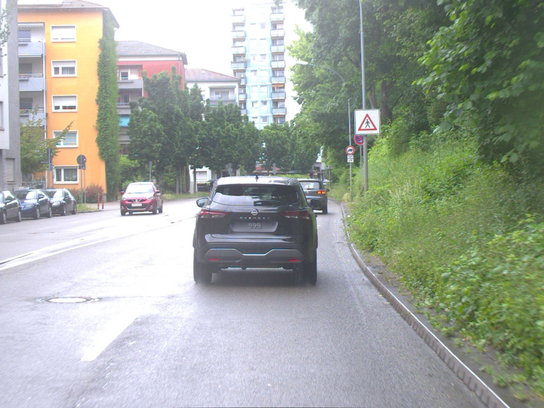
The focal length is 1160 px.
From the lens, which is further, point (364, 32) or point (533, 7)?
point (364, 32)

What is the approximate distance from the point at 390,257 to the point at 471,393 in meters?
12.2

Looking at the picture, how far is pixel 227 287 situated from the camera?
16.8m

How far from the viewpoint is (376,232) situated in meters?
24.2

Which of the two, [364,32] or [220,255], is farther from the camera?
[364,32]

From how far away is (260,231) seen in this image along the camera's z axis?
16027mm

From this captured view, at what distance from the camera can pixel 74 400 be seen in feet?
26.6

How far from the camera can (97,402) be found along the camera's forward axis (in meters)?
8.07

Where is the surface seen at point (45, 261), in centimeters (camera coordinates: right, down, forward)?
(-416, 106, 2140)

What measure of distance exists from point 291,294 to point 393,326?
3.64 meters

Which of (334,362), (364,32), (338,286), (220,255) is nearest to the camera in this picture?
(334,362)

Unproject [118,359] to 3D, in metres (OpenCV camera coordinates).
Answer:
(-1.29, 1.30, 9.78)

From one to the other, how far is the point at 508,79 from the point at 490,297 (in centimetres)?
277

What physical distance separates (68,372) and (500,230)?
5154 mm

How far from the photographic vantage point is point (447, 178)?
2410cm

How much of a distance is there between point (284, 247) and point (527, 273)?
7.41m

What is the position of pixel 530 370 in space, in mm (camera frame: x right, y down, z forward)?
(1874, 1201, 8466)

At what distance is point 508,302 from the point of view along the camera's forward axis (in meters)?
9.18

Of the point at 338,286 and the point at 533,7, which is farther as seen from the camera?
the point at 338,286

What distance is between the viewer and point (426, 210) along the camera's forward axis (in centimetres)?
2049

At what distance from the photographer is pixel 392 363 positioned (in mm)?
9884

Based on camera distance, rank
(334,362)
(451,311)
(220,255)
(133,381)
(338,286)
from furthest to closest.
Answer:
(338,286) → (220,255) → (451,311) → (334,362) → (133,381)

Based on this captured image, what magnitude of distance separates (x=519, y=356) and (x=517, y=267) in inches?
26.5
